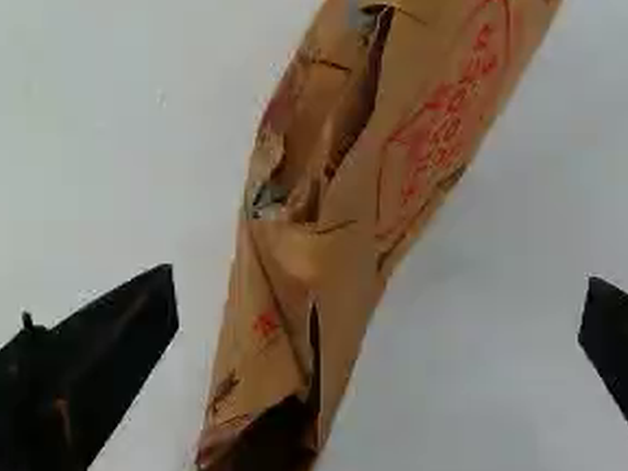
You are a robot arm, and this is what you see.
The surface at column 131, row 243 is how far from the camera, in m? roughly 0.588 meters
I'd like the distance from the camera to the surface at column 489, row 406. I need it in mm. roughly 613 millimeters
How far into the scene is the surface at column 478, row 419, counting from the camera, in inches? roughly 24.4 inches
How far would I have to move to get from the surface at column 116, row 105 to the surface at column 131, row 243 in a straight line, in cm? roughly 14.7 centimeters
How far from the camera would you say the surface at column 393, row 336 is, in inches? roughly 23.4 inches
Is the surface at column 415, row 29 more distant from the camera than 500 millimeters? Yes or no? no
